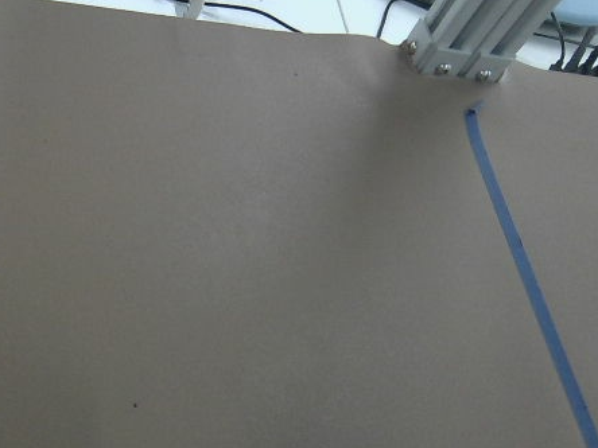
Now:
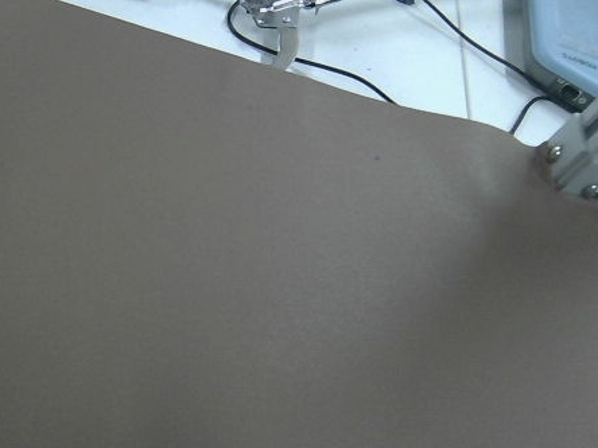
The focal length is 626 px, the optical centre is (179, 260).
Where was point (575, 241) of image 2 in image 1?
[436, 106]
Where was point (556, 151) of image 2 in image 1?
[413, 46]
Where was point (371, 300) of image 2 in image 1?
[315, 172]
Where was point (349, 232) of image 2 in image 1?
[290, 130]
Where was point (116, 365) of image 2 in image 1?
[171, 244]
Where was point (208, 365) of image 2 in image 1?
[226, 232]
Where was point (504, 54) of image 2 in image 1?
out of view
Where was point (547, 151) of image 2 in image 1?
[407, 47]
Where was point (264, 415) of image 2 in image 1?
[269, 254]
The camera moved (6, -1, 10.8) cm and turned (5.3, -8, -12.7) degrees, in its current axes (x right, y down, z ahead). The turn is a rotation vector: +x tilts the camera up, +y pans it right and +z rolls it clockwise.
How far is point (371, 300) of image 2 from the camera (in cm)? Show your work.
In image 1: (315, 172)
Lens distortion: small
Corrected for the turn = (315, 172) rotated by (-5.3, 8, 12.7) degrees = (419, 271)
Parallax in x = 419 − 371 = 48 px
Pixels from centre = 419 − 179 = 240 px
Depth = (focal length × move right − pixels from centre × move ahead) / parallax = (626 × 6 − 240 × 10.8) / 48 = (3756 − 2592) / 48 = 1164 / 48 = 24.2 cm
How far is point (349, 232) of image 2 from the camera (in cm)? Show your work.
In image 1: (290, 130)
Lens distortion: small
Corrected for the turn = (290, 130) rotated by (-5.3, 8, 12.7) degrees = (401, 223)
Parallax in x = 401 − 349 = 52 px
Pixels from centre = 401 − 179 = 222 px
Depth = (focal length × move right − pixels from centre × move ahead) / parallax = (626 × 6 − 222 × 10.8) / 52 = (3756 − 2397.6) / 52 = 1358.4 / 52 = 26.1 cm
